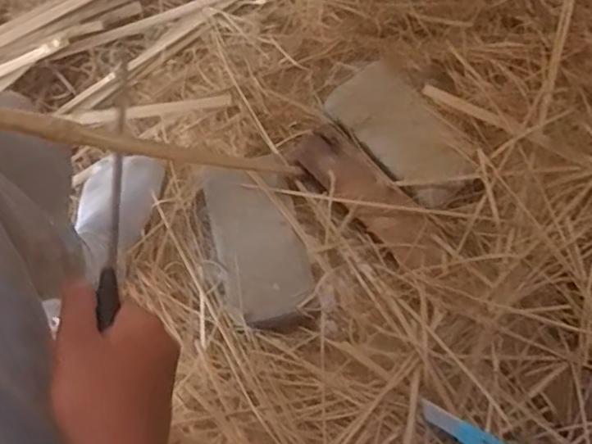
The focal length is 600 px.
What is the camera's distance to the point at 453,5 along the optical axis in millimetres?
806

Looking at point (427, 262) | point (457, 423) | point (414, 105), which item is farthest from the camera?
point (414, 105)

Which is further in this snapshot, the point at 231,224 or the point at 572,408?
the point at 231,224

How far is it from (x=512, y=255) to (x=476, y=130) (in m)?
0.183

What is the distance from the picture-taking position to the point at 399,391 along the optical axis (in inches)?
25.77

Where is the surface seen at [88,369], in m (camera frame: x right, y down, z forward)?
(-0.118, 0.084, 0.342)

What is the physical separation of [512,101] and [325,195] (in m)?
0.267

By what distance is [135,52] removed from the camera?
2.867ft

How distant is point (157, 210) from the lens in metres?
0.728

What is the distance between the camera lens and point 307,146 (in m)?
0.795

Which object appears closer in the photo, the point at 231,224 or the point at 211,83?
the point at 231,224

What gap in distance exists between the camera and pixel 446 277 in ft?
2.234

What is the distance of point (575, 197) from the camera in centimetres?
68.1

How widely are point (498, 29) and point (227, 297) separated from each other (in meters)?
0.505

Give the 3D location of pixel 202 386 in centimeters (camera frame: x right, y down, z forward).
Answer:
(-10.3, 18.3, 66.7)

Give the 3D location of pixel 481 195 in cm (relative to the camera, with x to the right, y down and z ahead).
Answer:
(21.9, -3.1, 70.9)

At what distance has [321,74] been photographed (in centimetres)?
84.5

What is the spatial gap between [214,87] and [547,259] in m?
0.495

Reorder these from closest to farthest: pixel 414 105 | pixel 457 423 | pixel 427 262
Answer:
pixel 457 423 < pixel 427 262 < pixel 414 105

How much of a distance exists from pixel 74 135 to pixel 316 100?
51.6cm

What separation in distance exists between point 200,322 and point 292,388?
0.129m

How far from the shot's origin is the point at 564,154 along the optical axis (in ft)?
2.336
